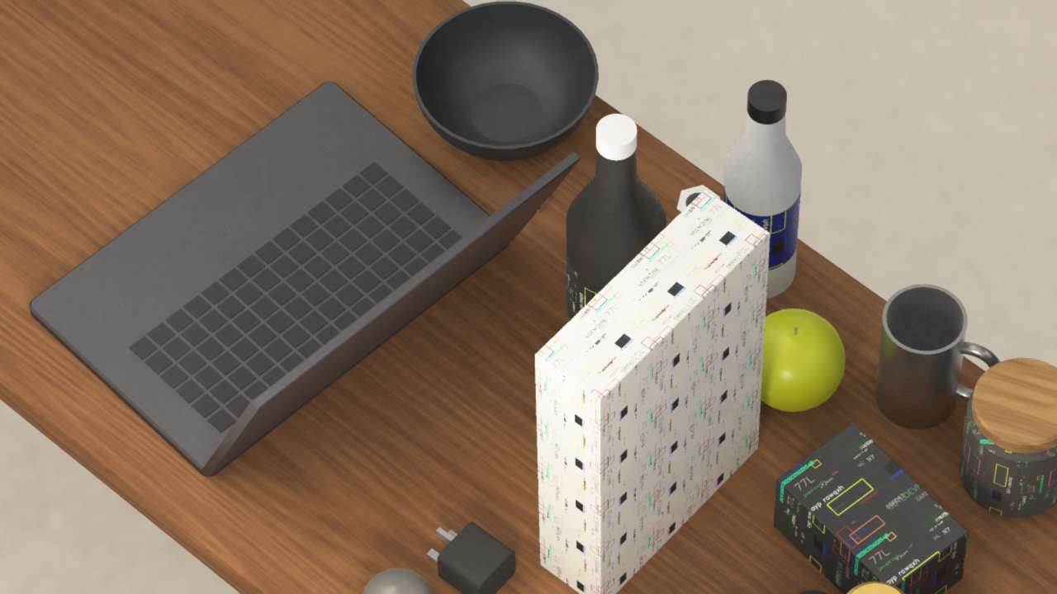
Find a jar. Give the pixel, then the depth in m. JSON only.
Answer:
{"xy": [1012, 439], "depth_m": 3.098}

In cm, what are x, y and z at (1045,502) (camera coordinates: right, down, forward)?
(39.7, 15.8, 316.8)

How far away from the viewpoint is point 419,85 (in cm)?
337.6

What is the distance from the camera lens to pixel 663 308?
2945 millimetres

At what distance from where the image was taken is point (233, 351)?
3.267 metres

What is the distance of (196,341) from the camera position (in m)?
3.273

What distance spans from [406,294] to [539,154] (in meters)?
0.312

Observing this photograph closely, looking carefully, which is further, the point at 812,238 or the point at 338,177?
the point at 812,238

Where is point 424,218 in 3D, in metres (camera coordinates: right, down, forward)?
(-0.085, -0.064, 3.337)

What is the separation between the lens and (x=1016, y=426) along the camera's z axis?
3.104 meters

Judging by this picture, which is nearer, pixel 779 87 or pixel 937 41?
pixel 779 87

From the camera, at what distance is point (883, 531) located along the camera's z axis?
3.097m

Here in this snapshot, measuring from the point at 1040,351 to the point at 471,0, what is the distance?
2.458 feet

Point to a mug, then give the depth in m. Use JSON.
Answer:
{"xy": [923, 356], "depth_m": 3.146}

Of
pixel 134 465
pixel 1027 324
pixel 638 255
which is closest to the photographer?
pixel 638 255

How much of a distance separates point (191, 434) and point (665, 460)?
1.298 feet

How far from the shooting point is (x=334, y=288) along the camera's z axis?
129.91 inches

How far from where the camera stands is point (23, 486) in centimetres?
415.1

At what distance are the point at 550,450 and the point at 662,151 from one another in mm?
449
